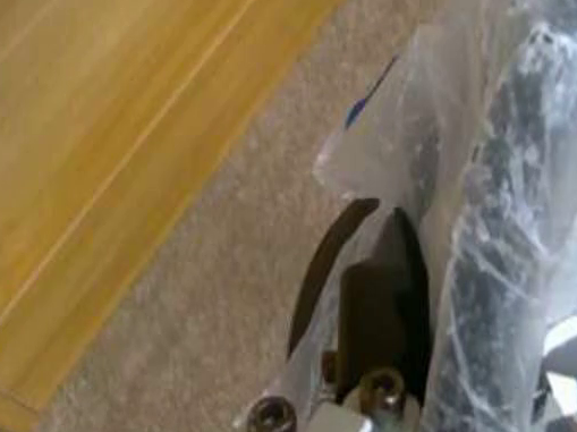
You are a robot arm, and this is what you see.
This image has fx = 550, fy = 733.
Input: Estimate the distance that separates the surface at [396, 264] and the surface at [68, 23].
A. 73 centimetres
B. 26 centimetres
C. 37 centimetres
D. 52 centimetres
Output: C
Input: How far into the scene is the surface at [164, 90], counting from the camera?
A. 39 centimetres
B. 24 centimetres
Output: A
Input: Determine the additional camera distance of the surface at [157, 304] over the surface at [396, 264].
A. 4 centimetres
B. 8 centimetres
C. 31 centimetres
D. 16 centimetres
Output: C
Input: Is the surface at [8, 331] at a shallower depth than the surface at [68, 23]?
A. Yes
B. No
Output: A
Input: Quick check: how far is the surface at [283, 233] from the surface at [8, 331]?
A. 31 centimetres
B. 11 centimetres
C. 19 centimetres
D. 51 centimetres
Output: C
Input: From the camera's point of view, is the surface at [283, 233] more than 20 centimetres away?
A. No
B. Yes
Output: B
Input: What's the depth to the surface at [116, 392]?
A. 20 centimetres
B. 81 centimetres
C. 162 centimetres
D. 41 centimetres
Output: D
